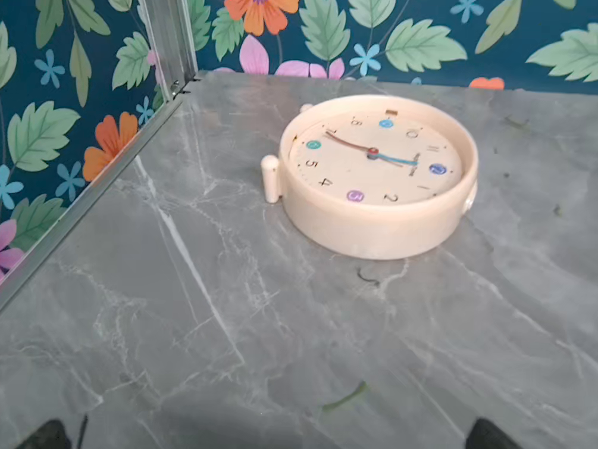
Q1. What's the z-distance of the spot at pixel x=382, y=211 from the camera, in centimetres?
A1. 21.9 centimetres

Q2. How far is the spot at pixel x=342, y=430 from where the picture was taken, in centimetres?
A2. 17.7 centimetres

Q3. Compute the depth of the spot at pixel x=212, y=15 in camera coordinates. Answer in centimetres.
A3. 45.0 centimetres

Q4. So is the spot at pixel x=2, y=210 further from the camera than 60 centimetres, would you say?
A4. No

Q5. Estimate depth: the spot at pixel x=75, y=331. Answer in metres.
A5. 0.213 metres

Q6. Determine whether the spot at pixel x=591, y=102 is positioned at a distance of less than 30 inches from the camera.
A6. Yes

